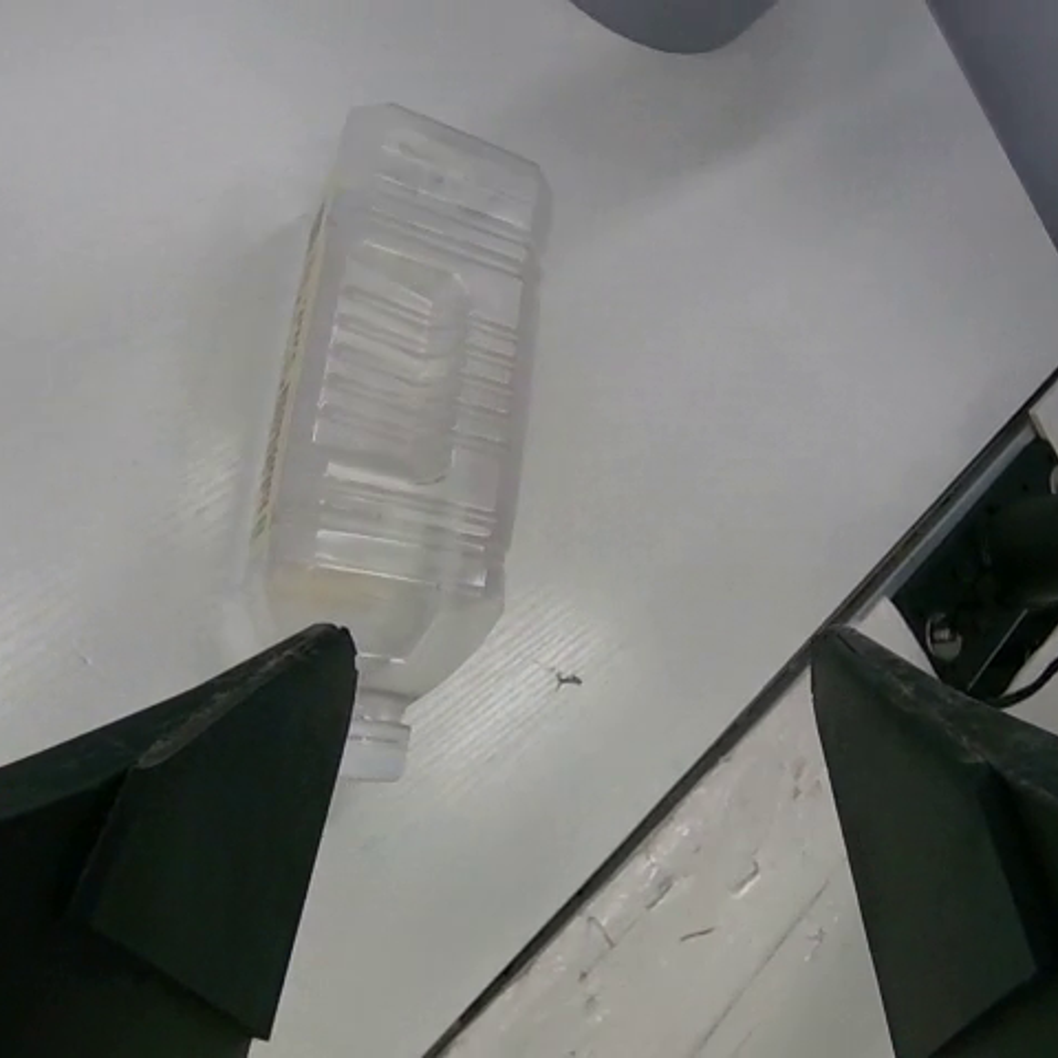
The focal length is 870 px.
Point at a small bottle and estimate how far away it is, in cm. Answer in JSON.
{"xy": [386, 490], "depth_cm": 27.1}
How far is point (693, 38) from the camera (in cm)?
46.8
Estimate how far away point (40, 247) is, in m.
0.298
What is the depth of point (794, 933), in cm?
41.8
